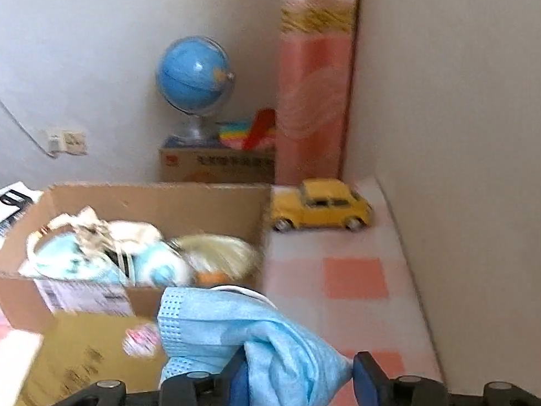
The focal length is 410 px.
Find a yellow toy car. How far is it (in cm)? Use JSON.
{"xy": [320, 212], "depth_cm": 42.2}
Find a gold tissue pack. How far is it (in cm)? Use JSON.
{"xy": [81, 370], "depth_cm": 20.2}
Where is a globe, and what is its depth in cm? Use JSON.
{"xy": [195, 79], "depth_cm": 94.9}
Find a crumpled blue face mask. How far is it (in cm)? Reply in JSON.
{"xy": [252, 343], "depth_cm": 13.3}
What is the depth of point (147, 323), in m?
0.237
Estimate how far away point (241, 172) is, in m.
1.062
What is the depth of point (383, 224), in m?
0.446
